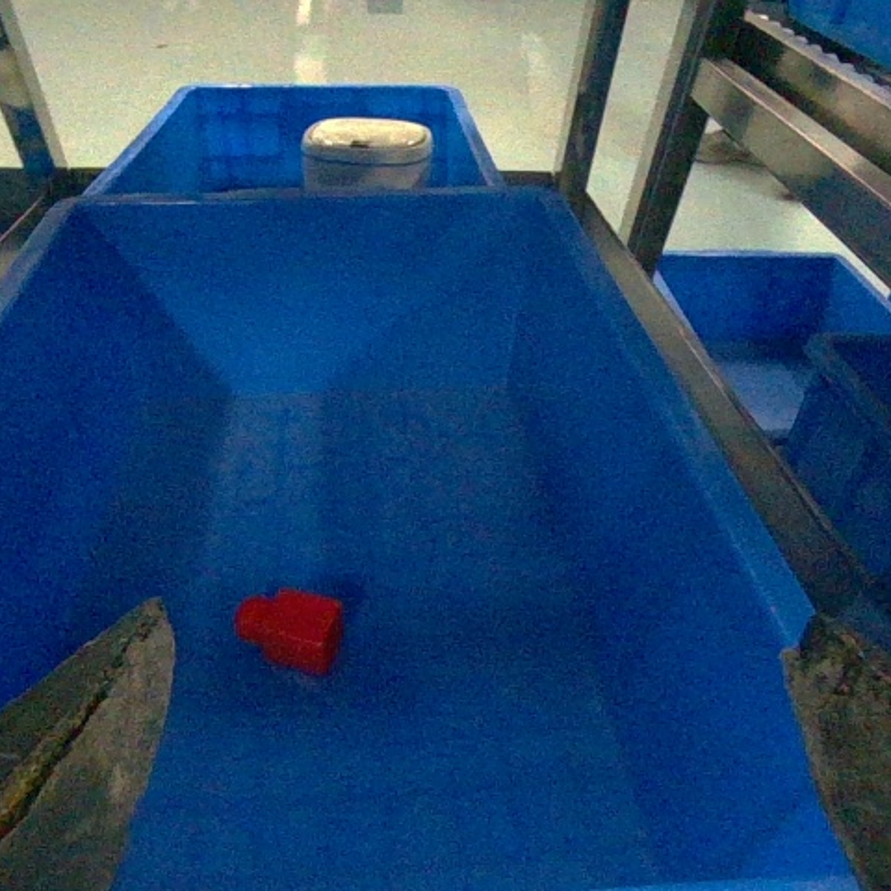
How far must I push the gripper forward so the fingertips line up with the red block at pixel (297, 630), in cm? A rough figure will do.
23
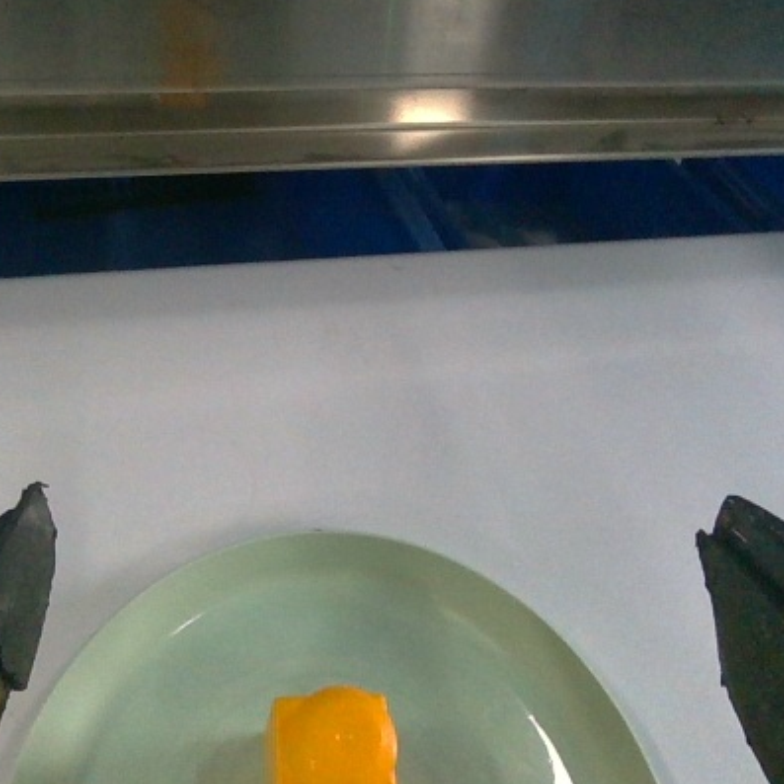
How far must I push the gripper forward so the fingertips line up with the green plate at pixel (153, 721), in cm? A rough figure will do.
7
